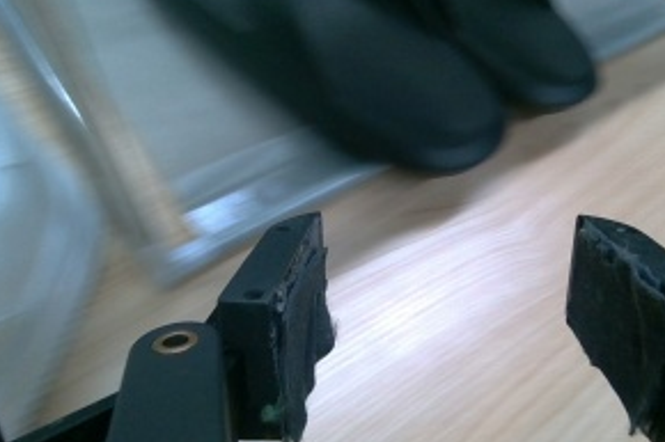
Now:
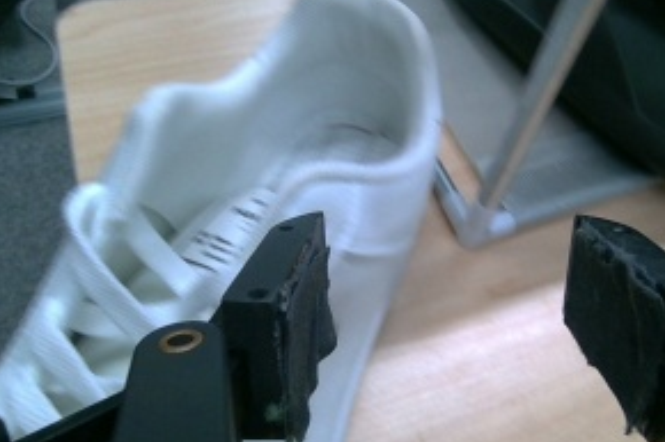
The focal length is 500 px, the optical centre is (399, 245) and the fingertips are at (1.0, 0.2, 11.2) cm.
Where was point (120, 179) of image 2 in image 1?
out of view
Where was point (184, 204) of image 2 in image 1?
out of view
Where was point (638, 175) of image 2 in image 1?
[365, 164]
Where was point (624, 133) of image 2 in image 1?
[334, 124]
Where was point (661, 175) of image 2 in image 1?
[388, 161]
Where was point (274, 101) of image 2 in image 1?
out of view
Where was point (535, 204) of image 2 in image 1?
[247, 220]
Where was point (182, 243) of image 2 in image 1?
out of view
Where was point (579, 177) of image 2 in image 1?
[299, 179]
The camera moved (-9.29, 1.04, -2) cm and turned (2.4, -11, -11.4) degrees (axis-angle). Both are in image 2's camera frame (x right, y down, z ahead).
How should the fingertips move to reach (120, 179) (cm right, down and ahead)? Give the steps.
In image 1: out of view, so can't triangulate
Depth by eye: about 18.2 cm
Right of the camera = (x - centre x) * depth / focal length = (120 - 399) * 18.2 / 500 = -10.2 cm
Down from the camera = (y - centre y) * depth / focal length = (179 - 245) * 18.2 / 500 = -2.4 cm
From the fingertips = (right, down, depth) - fingertips = (-10.2, -2.4, 18.2) - (1.0, 0.2, 11.2) = (-11.2, -2.6, 7.0) cm
Between the fingers? no
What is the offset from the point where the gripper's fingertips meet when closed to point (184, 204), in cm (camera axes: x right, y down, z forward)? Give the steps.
In image 1: out of view, so can't triangulate
Depth by eye: about 20.9 cm
Right of the camera = (x - centre x) * depth / focal length = (184 - 399) * 20.9 / 500 = -9.0 cm
Down from the camera = (y - centre y) * depth / focal length = (204 - 245) * 20.9 / 500 = -1.7 cm
From the fingertips = (right, down, depth) - fingertips = (-9.0, -1.7, 20.9) - (1.0, 0.2, 11.2) = (-10.0, -1.9, 9.7) cm
Between the fingers? no
